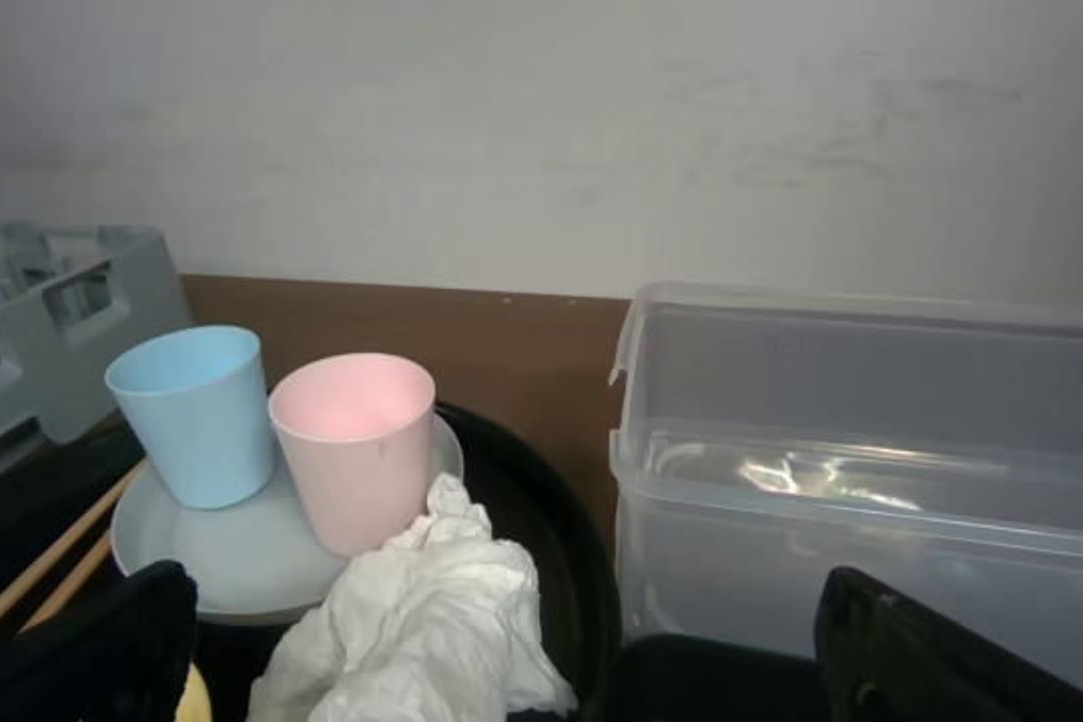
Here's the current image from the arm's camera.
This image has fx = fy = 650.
If the plate near (x=259, y=564) were shoved to the right across the picture, would it head toward the middle or the edge?
Answer:
the middle
Should a planner that only sees the right half of the picture be able to grasp the blue cup?
Answer:
no
